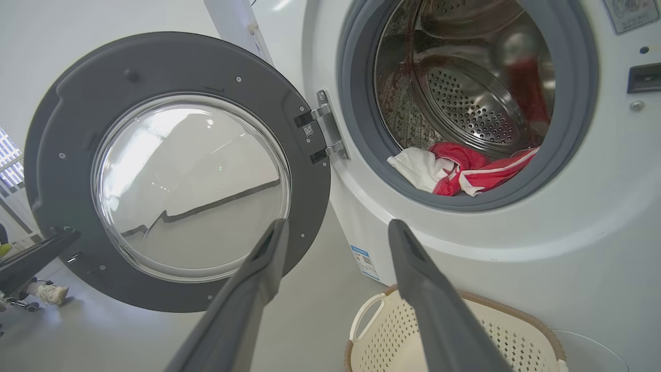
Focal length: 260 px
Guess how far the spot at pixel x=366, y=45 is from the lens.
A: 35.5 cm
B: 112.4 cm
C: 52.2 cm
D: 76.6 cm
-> A
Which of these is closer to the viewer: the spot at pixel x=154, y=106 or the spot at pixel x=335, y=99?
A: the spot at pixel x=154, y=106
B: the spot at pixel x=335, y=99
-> A
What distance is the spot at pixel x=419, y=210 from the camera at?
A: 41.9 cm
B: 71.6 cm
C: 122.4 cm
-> A
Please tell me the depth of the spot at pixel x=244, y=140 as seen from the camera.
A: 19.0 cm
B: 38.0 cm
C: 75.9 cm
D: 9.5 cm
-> B
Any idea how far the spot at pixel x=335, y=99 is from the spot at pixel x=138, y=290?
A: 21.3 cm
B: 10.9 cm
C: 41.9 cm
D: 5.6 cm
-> C
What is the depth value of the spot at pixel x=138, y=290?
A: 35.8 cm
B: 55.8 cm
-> A
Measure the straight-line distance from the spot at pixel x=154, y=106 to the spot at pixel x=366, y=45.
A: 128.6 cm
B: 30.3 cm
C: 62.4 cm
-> B
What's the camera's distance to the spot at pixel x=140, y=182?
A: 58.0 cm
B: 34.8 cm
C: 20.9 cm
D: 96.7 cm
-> B
